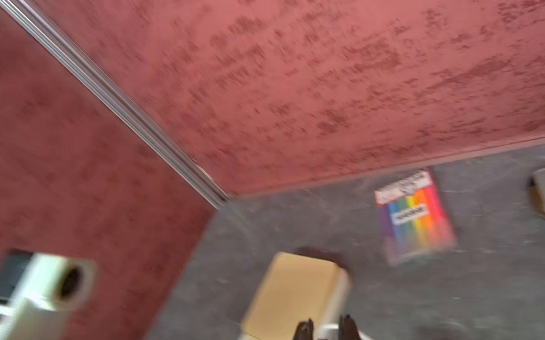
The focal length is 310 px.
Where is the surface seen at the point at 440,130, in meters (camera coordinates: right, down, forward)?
(0.275, -0.060, 0.465)

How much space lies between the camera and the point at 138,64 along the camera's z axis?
0.64 meters

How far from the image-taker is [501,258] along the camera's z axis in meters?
0.33

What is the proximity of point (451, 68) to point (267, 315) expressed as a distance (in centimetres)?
42.0

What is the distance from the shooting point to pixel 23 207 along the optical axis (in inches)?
23.64

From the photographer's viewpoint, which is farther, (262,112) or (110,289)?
(110,289)

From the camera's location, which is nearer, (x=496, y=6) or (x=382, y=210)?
(x=496, y=6)

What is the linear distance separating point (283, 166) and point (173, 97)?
0.873 feet

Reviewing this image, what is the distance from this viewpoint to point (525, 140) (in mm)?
415

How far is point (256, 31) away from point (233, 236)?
417mm

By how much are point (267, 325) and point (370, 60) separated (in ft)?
1.27

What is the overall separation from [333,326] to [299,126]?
330 mm

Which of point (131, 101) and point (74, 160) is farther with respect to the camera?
point (131, 101)

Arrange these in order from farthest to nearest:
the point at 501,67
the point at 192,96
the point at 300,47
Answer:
1. the point at 192,96
2. the point at 300,47
3. the point at 501,67

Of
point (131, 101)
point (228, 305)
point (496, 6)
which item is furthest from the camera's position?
point (131, 101)

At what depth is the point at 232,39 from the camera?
50.6 centimetres

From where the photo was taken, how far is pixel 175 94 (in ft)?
2.18

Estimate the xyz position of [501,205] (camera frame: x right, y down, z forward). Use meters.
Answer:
(0.305, 0.044, 0.367)

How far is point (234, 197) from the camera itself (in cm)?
87.5

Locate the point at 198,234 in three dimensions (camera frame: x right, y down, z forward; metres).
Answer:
(-0.187, 0.158, 0.844)

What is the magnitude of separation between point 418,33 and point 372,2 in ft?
0.23

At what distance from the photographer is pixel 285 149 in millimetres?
653

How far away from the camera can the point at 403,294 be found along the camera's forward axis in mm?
380
